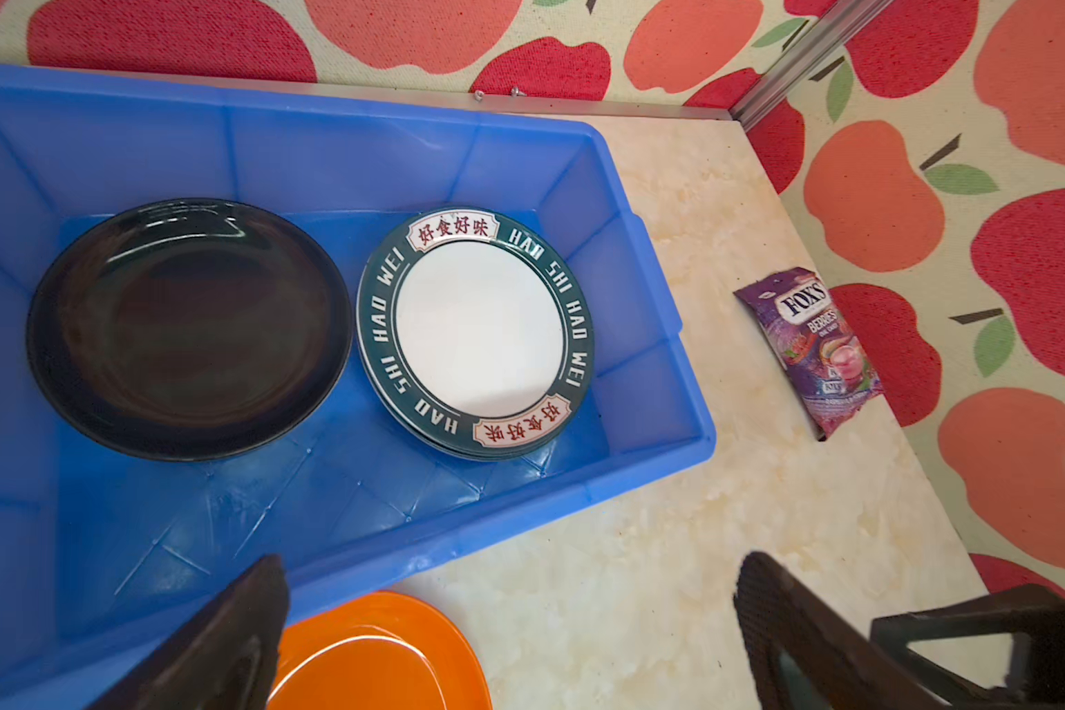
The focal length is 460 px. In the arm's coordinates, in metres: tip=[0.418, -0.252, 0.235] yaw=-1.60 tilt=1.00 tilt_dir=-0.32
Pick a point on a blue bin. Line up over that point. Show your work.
Blue bin: pixel (632, 341)
Going straight down, the gripper lands at: (391, 570)
Offset right in the picture: about 0.165 m
Offset up in the picture: about 0.138 m
Picture right, in the arm's axes = (cos(yaw), sin(yaw)) = (cos(-1.60), sin(-1.60)) = (-0.029, -1.000)
Picture up, in the arm's axes = (-sin(yaw), cos(yaw)) = (1.000, -0.029)
Move = offset right * picture right + offset up * picture up = 0.165 * (-0.029, -1.000) + 0.138 * (1.000, -0.029) = (0.133, -0.169) m
Goal = tip + move = (0.418, -0.252) + (0.133, -0.169) = (0.551, -0.421) m
Distance to move = sqrt(0.133^2 + (-0.169)^2) = 0.215 m
Lined up before the move (within 0.02 m)? 0.215 >= 0.02, so no
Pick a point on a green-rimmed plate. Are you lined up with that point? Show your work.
Green-rimmed plate: pixel (475, 327)
Going straight down, the gripper lands at: (391, 570)
Offset right in the picture: about 0.060 m
Offset up in the picture: about 0.151 m
Picture right, in the arm's axes = (cos(yaw), sin(yaw)) = (cos(-1.60), sin(-1.60)) = (-0.029, -1.000)
Picture up, in the arm's axes = (-sin(yaw), cos(yaw)) = (1.000, -0.029)
Move = offset right * picture right + offset up * picture up = 0.060 * (-0.029, -1.000) + 0.151 * (1.000, -0.029) = (0.149, -0.064) m
Goal = tip + move = (0.418, -0.252) + (0.149, -0.064) = (0.567, -0.316) m
Distance to move = sqrt(0.149^2 + (-0.064)^2) = 0.162 m
Lined up (within 0.02 m)? 0.162 >= 0.02, so no
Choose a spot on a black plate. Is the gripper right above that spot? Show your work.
Black plate: pixel (188, 327)
Going straight down, the gripper lands at: (391, 570)
Offset right in the picture: about -0.113 m
Offset up in the picture: about 0.115 m
Picture right, in the arm's axes = (cos(yaw), sin(yaw)) = (cos(-1.60), sin(-1.60)) = (-0.029, -1.000)
Picture up, in the arm's axes = (-sin(yaw), cos(yaw)) = (1.000, -0.029)
Move = offset right * picture right + offset up * picture up = -0.113 * (-0.029, -1.000) + 0.115 * (1.000, -0.029) = (0.118, 0.110) m
Goal = tip + move = (0.418, -0.252) + (0.118, 0.110) = (0.536, -0.142) m
Distance to move = sqrt(0.118^2 + 0.110^2) = 0.161 m
Lined up (within 0.02 m)? 0.161 >= 0.02, so no
